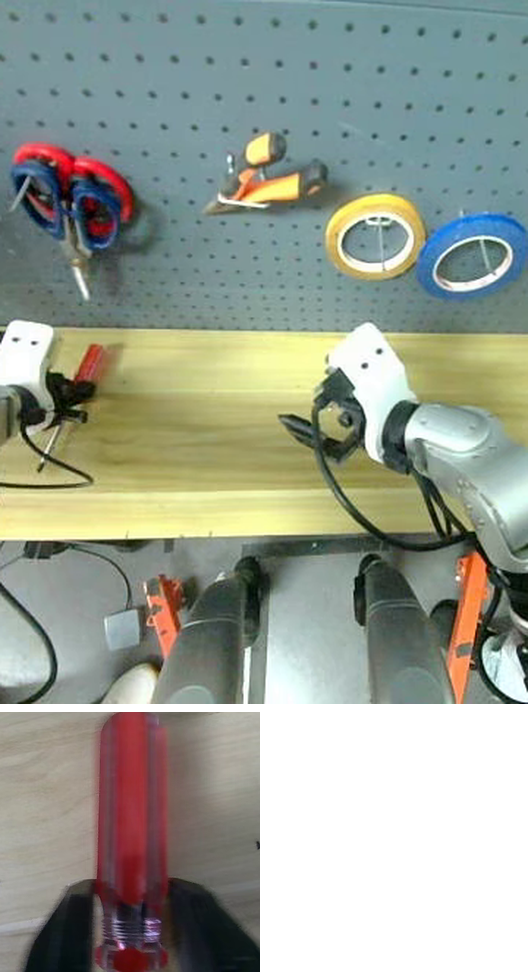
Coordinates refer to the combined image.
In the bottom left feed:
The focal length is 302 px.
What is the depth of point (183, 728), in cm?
12.0
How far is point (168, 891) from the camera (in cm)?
10.8
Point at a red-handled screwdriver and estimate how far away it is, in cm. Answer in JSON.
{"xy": [130, 817], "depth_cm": 10.3}
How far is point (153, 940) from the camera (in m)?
0.10
